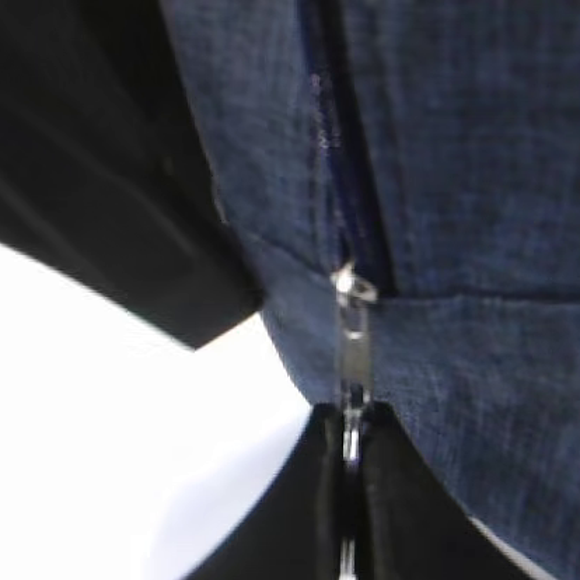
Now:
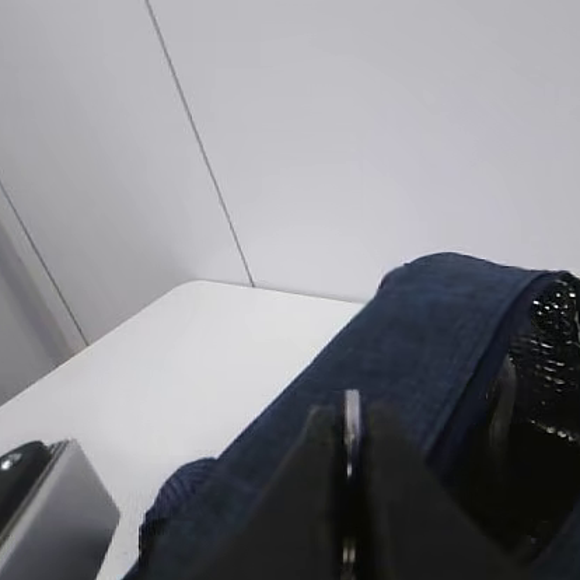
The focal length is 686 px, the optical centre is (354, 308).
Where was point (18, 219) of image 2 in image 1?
out of view
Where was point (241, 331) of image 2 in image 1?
out of view
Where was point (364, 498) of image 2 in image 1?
on the gripper
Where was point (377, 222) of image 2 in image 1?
out of view
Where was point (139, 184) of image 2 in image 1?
out of view
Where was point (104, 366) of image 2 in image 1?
out of view
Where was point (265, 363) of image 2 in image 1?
out of view
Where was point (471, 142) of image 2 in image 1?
out of view
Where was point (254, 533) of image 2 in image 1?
on the gripper
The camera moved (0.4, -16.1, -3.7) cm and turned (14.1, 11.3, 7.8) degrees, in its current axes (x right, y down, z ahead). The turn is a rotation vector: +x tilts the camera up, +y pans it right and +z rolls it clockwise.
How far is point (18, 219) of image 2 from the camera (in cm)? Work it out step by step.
Same point in image 1: out of view, so can't triangulate
Depth ≈ 99.0 cm
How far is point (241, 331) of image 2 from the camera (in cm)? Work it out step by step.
Same point in image 1: out of view, so can't triangulate
Depth ≈ 66.6 cm
